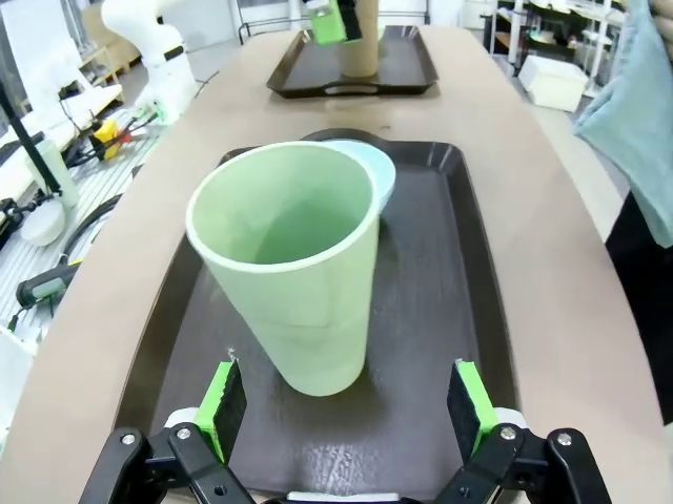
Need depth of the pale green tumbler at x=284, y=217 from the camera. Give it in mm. Around 215 millimeters.
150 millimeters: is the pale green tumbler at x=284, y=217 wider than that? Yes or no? no
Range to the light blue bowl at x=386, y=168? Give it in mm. I'd estimate 349 millimeters.
